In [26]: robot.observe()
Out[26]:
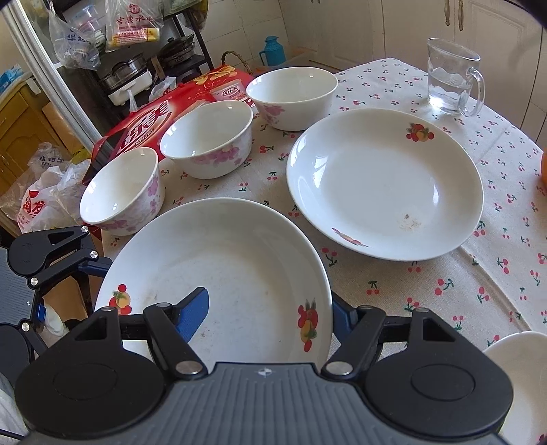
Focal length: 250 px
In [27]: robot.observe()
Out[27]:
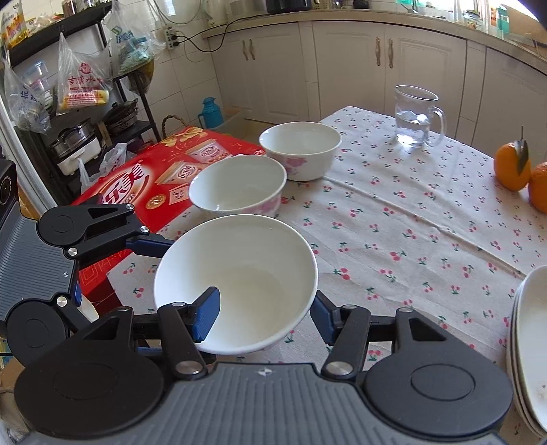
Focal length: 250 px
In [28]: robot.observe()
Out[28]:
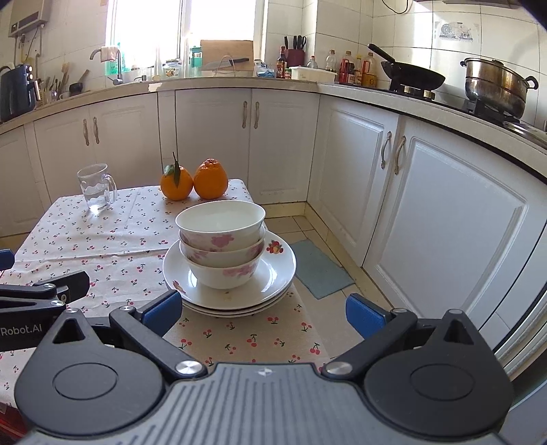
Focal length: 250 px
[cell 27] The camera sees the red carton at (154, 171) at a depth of 49.2 cm.
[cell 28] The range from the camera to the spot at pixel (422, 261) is 72.5 cm.
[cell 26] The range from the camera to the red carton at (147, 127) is 47.8 cm.
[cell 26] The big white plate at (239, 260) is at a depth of 17.1 cm.
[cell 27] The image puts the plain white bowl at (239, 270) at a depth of 18.6 cm.
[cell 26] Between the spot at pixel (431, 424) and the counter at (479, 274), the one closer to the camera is the spot at pixel (431, 424).
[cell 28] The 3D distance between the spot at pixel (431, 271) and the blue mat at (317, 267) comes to 60.7 cm.
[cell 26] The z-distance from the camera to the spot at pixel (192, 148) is 29.2 cm.
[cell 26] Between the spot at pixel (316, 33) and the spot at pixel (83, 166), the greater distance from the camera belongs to the spot at pixel (316, 33).
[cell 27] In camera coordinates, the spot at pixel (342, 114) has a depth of 49.3 cm.
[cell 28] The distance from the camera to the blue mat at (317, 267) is 122.4 cm.
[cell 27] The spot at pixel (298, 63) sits 114.3 cm from the camera.
